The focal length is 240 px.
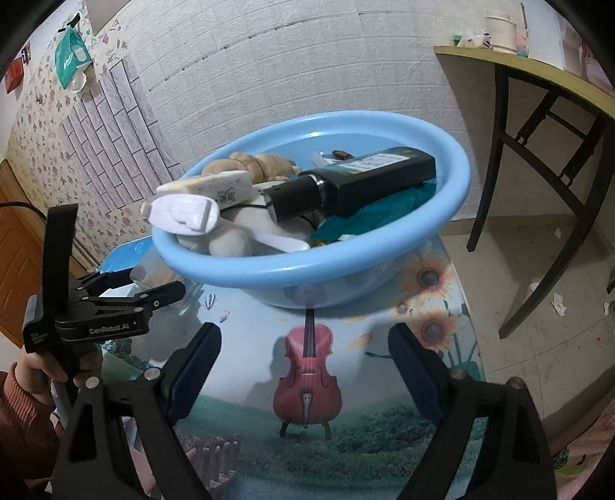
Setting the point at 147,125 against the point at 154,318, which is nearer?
the point at 154,318

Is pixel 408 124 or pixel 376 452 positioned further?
pixel 408 124

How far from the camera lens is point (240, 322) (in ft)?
0.624

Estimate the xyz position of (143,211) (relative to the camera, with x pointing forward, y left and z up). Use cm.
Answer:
(11.6, 9.7, 2.9)

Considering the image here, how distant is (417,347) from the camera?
0.277 ft

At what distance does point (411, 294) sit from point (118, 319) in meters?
0.221

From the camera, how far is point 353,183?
12.4cm

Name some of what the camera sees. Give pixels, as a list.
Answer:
- rust-coloured ribbed sleeve (19, 415)

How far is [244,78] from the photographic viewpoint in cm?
50.8

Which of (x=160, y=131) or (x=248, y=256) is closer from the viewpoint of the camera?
(x=248, y=256)

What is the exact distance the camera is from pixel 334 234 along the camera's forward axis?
0.419 ft

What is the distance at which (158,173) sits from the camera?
2.475 ft

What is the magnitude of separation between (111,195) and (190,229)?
1178 mm

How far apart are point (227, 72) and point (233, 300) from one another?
65.5 cm

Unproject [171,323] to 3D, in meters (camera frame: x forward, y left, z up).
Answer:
(0.206, 0.136, -0.065)

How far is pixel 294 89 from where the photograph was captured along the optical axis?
20.99 inches

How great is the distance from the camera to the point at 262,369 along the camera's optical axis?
15.7 centimetres

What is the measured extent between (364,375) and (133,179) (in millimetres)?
1083
